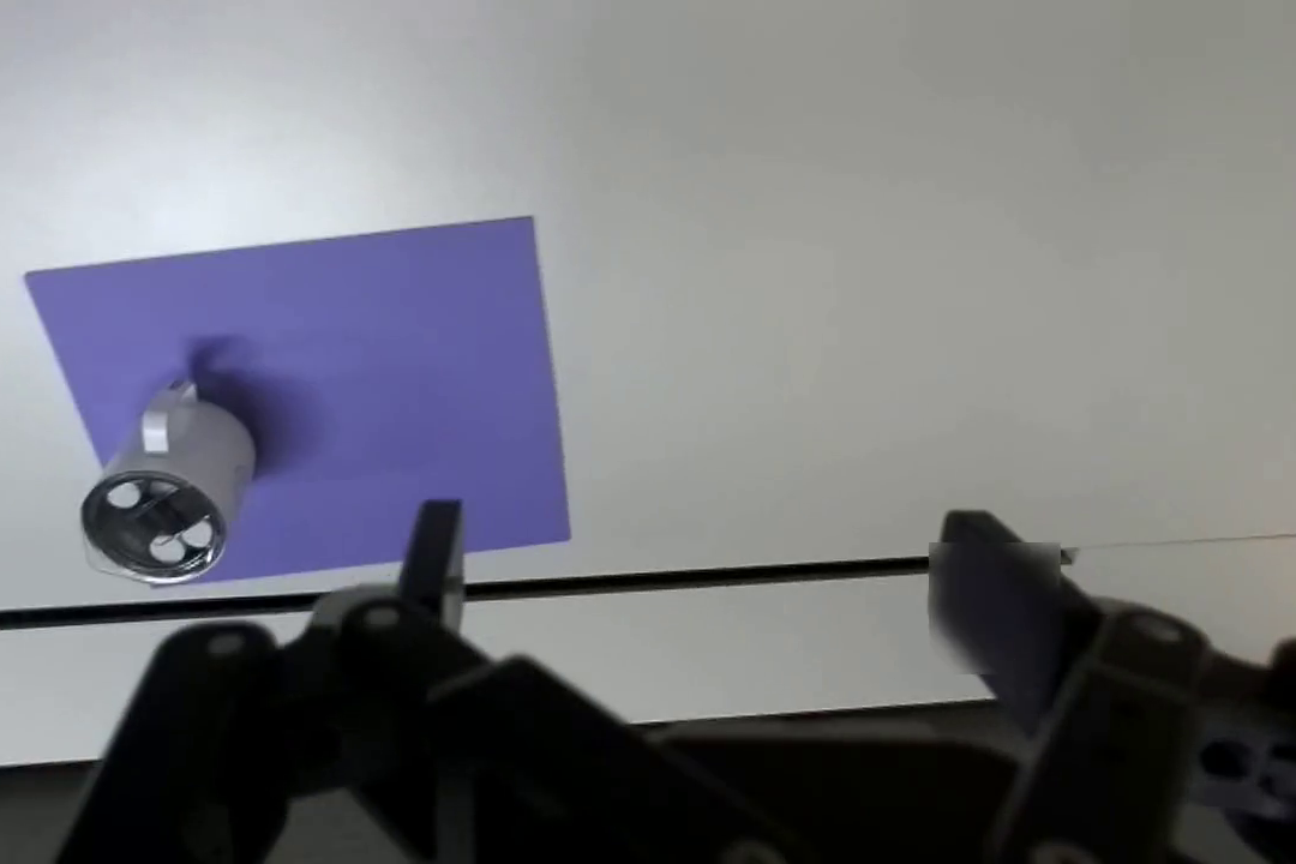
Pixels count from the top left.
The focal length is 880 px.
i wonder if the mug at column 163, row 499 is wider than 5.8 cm Yes
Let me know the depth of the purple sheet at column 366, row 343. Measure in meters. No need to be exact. 0.59 m
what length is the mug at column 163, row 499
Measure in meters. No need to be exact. 0.12 m
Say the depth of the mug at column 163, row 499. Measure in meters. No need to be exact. 0.53 m
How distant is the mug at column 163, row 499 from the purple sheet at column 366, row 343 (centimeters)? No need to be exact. 16 cm
